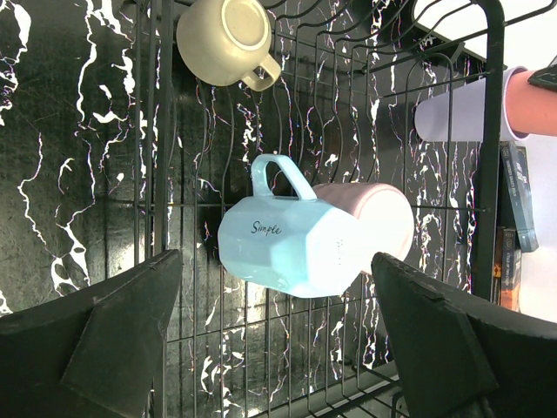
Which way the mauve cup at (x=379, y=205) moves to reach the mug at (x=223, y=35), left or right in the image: left.
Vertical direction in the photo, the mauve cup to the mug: up.
